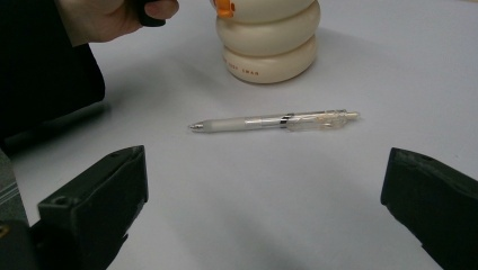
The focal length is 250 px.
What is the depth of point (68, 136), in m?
0.257
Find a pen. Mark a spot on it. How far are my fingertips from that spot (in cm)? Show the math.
Where the fingertips would meet: at (258, 149), depth ~ 11.2 cm
Pen: at (326, 119), depth ~ 20.2 cm
Forward = object depth - fingertip depth = 20.2 - 11.2 = 9.0 cm
Right of the fingertips ~ 6.4 cm
Down from the fingertips ~ -1.9 cm
Total distance = sqrt(forward**2 + right**2 + down**2) = sqrt(9.0**2 + 6.4**2 + (-1.9)**2) = 11.2 cm
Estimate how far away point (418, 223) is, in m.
0.075
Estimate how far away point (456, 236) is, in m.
0.064
